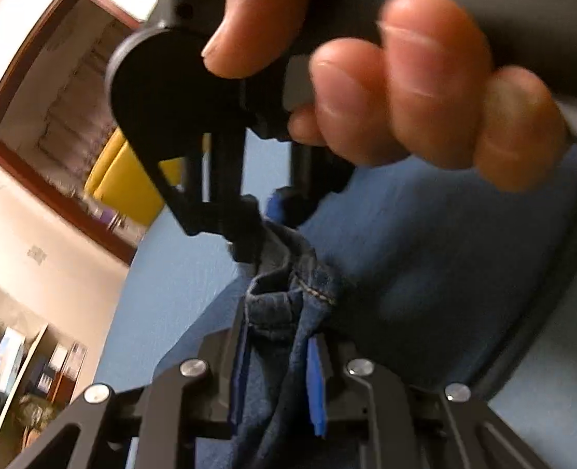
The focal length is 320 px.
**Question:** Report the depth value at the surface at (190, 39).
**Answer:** 8.9 cm.

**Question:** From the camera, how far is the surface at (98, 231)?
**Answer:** 237.9 cm.

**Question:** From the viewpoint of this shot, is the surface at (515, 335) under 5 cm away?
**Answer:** No.

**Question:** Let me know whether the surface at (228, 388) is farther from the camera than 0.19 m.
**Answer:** No.

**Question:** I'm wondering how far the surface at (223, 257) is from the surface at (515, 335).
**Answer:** 40.4 cm.

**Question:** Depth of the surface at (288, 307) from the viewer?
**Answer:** 12.1 cm.

